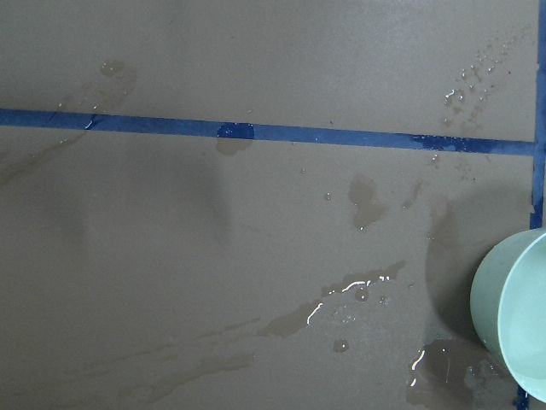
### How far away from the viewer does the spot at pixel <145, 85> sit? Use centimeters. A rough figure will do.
About 24 centimeters.

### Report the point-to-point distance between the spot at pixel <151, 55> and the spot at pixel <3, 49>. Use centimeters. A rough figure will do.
About 8 centimeters.

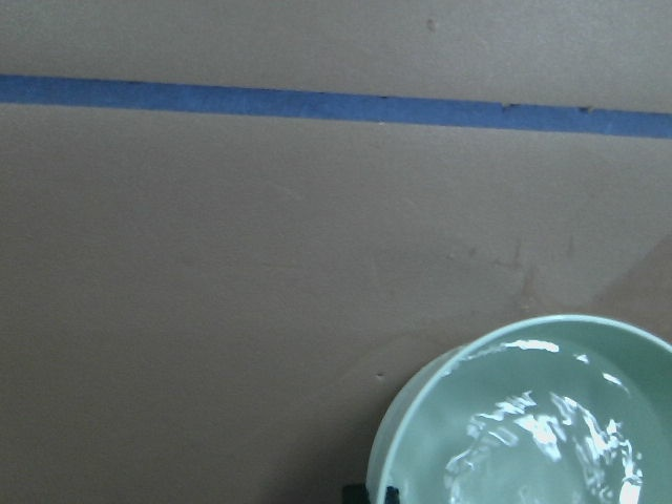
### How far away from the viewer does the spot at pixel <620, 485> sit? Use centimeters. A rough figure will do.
About 18 centimeters.

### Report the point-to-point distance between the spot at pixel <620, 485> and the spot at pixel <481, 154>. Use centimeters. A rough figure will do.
About 13 centimeters.

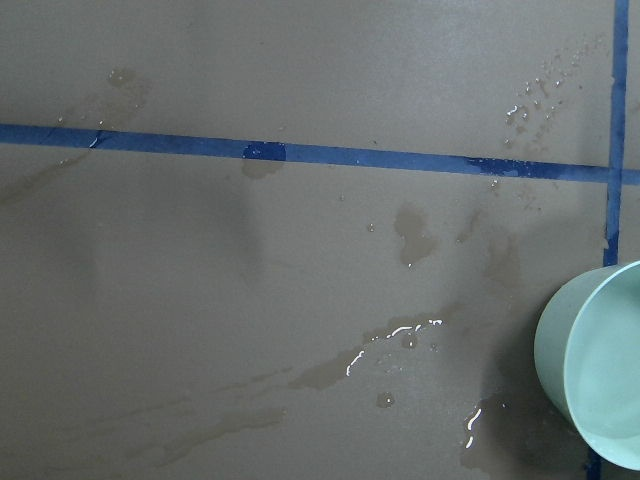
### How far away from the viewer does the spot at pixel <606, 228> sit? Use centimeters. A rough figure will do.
About 29 centimeters.

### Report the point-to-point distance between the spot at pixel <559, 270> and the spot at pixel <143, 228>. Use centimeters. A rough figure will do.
About 25 centimeters.

